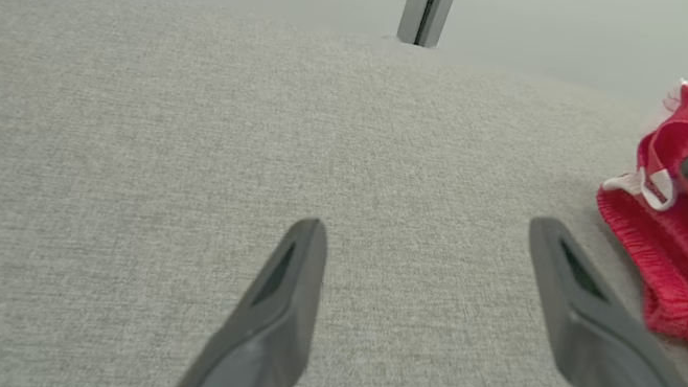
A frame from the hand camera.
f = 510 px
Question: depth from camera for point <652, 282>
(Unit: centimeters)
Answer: I'd estimate 21 centimeters.

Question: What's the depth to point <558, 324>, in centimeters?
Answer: It's about 8 centimeters away.

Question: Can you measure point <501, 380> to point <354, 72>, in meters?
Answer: They're about 0.23 meters apart.

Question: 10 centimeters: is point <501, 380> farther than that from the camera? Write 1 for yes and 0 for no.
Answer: 1

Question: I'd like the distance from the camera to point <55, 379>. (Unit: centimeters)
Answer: It's about 16 centimeters away.

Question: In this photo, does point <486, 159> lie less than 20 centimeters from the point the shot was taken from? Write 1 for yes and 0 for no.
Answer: 0

